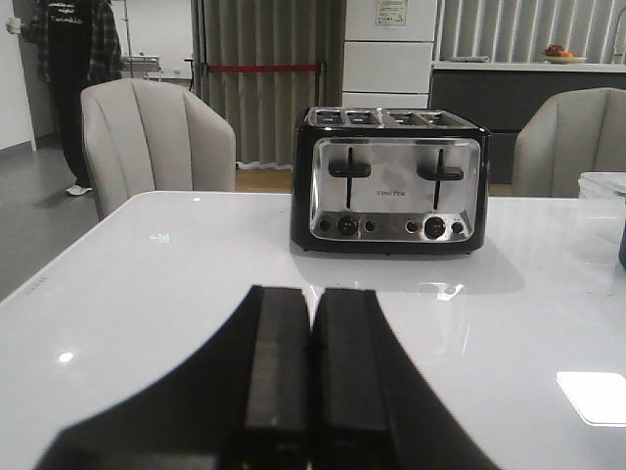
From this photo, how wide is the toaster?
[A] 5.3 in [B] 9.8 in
[B] 9.8 in
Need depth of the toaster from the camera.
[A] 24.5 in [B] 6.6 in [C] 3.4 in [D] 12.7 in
[A] 24.5 in
